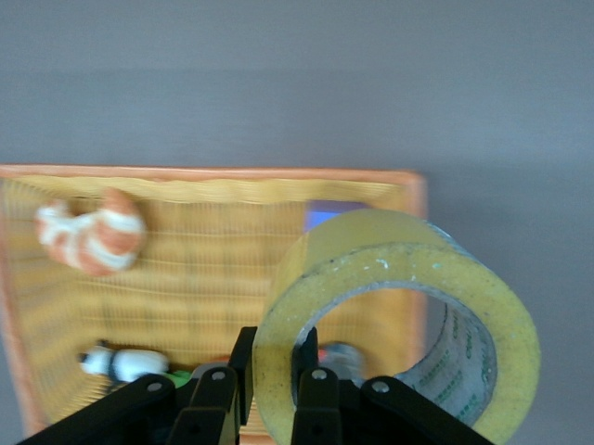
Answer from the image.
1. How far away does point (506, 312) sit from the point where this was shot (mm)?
approx. 127 mm
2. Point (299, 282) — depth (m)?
approx. 0.129 m
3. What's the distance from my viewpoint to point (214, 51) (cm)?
approx. 35.2 cm
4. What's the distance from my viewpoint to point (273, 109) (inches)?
approx. 14.2 in
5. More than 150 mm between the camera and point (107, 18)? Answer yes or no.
yes
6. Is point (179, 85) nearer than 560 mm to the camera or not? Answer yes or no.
yes
